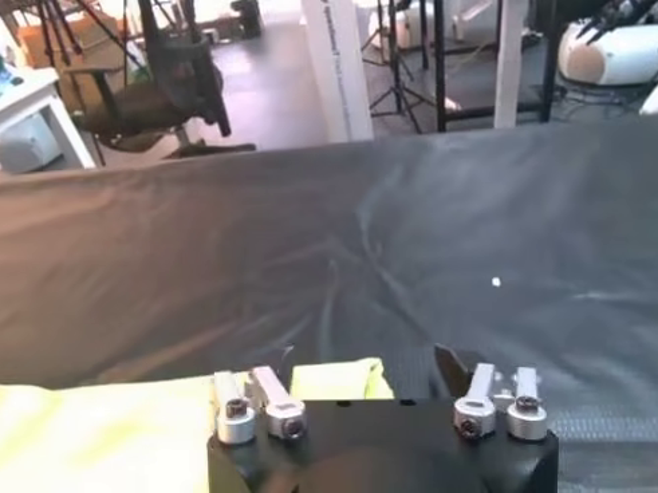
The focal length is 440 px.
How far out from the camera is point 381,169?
417mm

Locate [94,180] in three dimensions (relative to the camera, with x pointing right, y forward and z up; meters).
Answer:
(-0.264, 0.506, 0.074)

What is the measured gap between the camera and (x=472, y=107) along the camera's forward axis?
2313 millimetres

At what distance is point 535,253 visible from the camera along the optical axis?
0.294m

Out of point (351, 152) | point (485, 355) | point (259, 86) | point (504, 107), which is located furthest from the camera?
point (259, 86)

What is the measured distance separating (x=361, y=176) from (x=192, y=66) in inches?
65.62

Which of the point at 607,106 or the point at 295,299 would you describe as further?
the point at 607,106

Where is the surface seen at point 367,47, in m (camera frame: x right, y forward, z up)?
(0.316, 3.566, 1.602)

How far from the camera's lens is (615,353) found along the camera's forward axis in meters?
0.226

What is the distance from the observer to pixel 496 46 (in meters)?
2.980

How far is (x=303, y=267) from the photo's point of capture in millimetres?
327

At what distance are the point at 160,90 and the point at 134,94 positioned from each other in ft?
0.448

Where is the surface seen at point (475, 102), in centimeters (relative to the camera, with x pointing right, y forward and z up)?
(79.0, 235.9, 77.5)

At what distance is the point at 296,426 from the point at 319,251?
7.60 inches

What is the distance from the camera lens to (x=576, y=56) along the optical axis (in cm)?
225.4

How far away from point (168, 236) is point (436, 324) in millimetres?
248

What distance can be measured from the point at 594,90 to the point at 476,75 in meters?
0.680

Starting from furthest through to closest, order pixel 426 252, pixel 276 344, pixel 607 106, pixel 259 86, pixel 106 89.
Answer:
1. pixel 259 86
2. pixel 607 106
3. pixel 106 89
4. pixel 426 252
5. pixel 276 344

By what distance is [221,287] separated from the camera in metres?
0.326

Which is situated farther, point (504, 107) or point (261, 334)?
point (504, 107)

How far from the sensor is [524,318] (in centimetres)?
25.5

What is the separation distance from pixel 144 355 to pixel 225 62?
4.147 metres

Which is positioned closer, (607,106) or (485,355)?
(485,355)
